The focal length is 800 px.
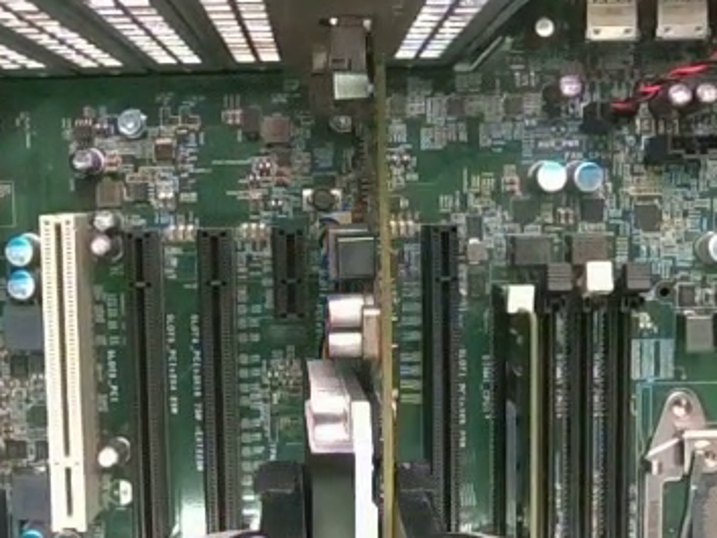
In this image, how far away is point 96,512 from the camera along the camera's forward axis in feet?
0.721

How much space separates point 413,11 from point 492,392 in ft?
0.383

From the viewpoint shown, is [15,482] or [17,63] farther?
[15,482]

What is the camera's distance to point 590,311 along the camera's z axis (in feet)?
0.713

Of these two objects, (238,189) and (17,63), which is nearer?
(17,63)

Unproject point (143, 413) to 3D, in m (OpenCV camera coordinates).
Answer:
(-0.060, 0.040, 0.222)

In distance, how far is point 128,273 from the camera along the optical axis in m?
0.213

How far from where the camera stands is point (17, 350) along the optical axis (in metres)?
0.219

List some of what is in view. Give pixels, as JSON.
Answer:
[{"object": "gpu", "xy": [342, 417]}]

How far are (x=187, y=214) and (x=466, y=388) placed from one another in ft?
0.300

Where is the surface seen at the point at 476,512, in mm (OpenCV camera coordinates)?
(33, 68, 229)

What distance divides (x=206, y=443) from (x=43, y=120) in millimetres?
101

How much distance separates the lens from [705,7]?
205 mm

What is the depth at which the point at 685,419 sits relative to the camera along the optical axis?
0.231m

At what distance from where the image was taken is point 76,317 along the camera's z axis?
20.7cm

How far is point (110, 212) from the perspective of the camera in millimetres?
211

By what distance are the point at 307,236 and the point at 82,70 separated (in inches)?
2.96

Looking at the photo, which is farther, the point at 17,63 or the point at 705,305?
the point at 705,305
